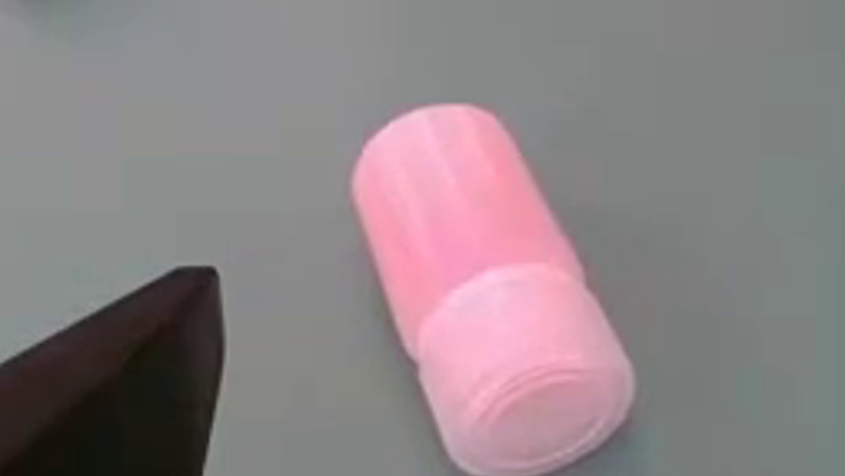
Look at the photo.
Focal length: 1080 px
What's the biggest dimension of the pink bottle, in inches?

2.7 inches

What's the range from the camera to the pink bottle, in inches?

6.4 inches

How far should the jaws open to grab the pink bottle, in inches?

1.3 inches

